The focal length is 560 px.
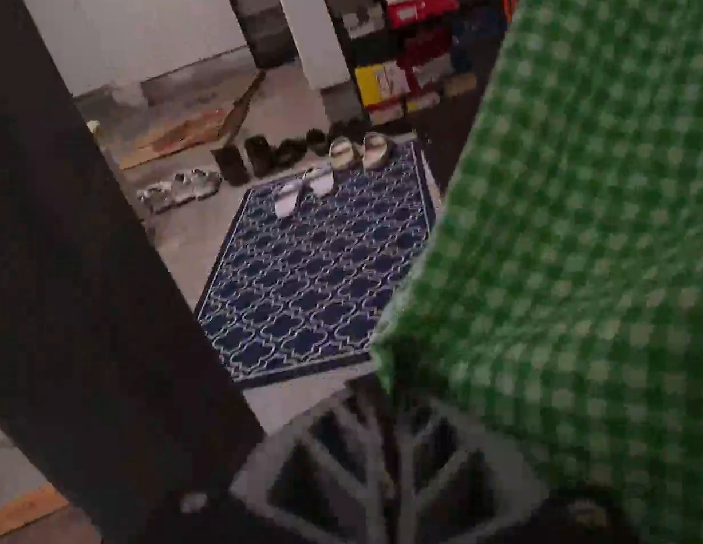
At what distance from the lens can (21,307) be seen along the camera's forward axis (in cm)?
26.6

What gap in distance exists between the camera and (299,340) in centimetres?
140.6

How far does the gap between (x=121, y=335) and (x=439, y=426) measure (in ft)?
0.805

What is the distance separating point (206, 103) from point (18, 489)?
10.388ft

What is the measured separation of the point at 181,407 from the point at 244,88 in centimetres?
383.6

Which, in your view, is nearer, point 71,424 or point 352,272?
point 71,424

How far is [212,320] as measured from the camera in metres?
1.607

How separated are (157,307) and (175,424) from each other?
7.3 centimetres

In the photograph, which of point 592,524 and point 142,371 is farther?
point 142,371

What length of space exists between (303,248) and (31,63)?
60.36 inches

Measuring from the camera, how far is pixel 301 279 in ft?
5.362

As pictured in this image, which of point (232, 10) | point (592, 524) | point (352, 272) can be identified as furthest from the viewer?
point (232, 10)

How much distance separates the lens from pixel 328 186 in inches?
82.19

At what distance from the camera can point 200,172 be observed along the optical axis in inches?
99.69

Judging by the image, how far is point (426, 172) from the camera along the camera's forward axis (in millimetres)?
1954

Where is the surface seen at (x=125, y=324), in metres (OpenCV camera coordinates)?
(-0.122, 0.028, 0.301)

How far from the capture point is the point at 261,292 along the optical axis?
1.654 metres

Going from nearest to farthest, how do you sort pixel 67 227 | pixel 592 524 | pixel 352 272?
1. pixel 592 524
2. pixel 67 227
3. pixel 352 272

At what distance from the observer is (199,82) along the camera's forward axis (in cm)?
434.7

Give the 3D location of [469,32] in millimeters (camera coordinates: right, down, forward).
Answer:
(474, -972, 2165)

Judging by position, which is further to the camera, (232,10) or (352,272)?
(232,10)

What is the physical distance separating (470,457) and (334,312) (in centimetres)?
136.7

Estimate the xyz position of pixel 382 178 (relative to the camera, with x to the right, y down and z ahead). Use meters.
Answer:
(0.108, -0.344, 2.034)
